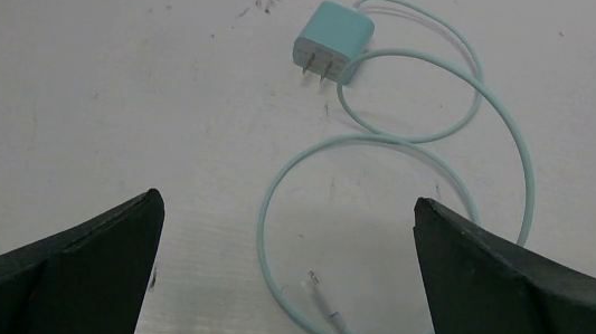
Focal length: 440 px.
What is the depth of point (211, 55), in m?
0.293
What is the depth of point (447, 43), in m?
0.335
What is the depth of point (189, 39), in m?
0.298
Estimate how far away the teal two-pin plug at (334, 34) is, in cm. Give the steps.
True size: about 4.9 cm
Endpoints: (316, 72), (348, 8)
Size in pixels = sqrt((348 - 316)^2 + (72 - 8)^2) = 72 px
Distance from the camera = focal length * true size / size in pixels = 440 * 4.9 / 72 = 29.9 cm
